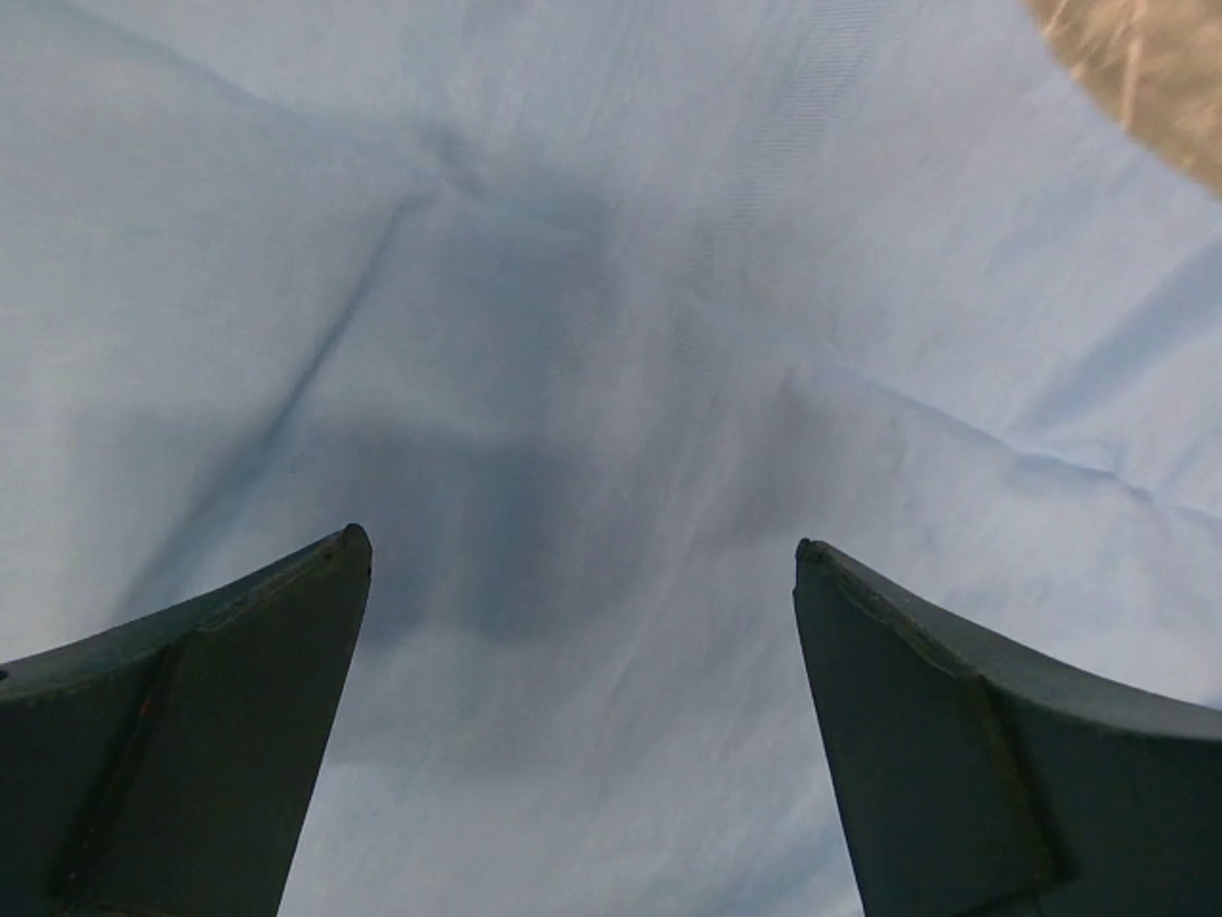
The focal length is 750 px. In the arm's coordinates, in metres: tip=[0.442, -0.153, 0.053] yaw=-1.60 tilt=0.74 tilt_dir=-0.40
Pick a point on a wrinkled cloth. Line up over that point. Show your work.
Wrinkled cloth: at (600, 300)
Where the gripper would land: (538, 506)
Offset right in the picture ≈ 0.015 m
Offset up in the picture ≈ 0.049 m
Picture right, in the arm's axes = (cos(yaw), sin(yaw)) = (cos(-1.60), sin(-1.60)) = (-0.029, -1.000)
Picture up, in the arm's axes = (-sin(yaw), cos(yaw)) = (1.000, -0.029)
Move = offset right × picture right + offset up × picture up = 0.015 × (-0.029, -1.000) + 0.049 × (1.000, -0.029) = (0.049, -0.016) m
New position = tip + move = (0.442, -0.153) + (0.049, -0.016) = (0.491, -0.169) m
Length of the move = √(0.049² + (-0.016)²) = 0.052 m
Lined up already (within 0.02 m)? 0.052 ≥ 0.02, so no
